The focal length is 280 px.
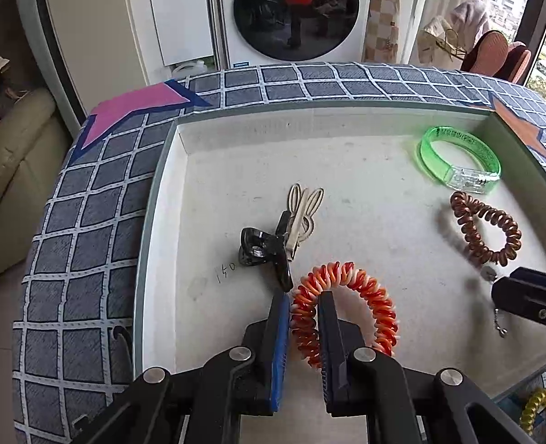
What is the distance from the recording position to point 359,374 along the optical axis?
6.8cm

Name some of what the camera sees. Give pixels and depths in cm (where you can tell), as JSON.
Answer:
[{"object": "white tray", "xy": [151, 236], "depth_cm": 13.8}, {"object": "beige clip", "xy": [297, 226], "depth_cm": 16.3}, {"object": "orange-and-white spiral band", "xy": [349, 299]}, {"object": "chain", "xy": [497, 325]}]

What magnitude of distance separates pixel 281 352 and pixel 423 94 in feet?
1.045

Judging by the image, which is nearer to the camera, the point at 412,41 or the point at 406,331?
the point at 406,331

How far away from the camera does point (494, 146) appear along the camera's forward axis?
0.656 ft

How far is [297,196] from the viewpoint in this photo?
0.179m

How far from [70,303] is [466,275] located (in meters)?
0.259

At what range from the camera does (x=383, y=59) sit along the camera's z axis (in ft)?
3.651

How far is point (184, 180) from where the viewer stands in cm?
19.9

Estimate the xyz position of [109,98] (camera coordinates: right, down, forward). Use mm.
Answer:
(-555, -407, 751)

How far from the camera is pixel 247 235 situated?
5.51 inches

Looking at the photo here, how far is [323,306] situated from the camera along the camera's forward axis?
0.331 ft

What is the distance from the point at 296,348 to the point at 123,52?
0.904 metres

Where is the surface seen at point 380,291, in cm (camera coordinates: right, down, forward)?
(5.0, 3.3, 12.2)

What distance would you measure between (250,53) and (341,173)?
104.9cm

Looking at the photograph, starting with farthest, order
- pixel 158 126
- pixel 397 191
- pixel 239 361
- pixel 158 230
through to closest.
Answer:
pixel 158 126, pixel 397 191, pixel 158 230, pixel 239 361

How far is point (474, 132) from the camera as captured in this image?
21.0 centimetres

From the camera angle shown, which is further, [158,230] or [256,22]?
[256,22]
